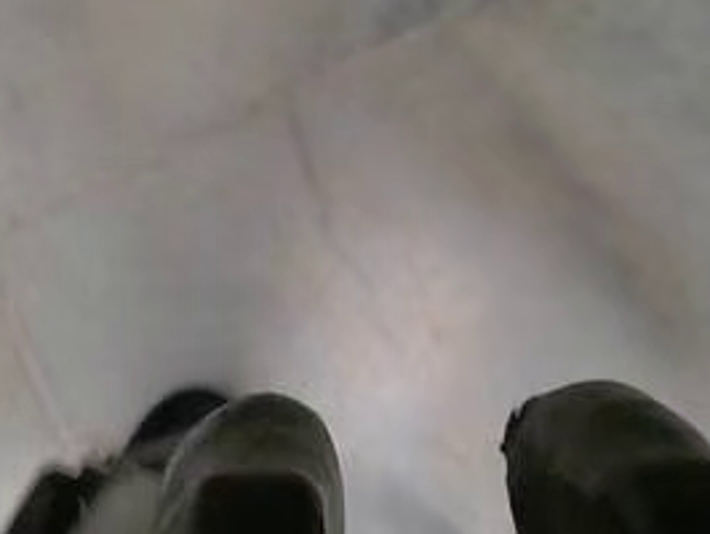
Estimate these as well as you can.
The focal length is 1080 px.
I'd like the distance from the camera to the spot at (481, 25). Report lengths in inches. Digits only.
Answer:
25
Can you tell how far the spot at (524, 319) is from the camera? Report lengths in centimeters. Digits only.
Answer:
64
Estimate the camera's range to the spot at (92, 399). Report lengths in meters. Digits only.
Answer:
0.61
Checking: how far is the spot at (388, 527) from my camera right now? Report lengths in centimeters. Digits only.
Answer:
63
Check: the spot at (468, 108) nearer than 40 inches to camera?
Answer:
Yes.
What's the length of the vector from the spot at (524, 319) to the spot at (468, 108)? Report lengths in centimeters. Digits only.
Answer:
13
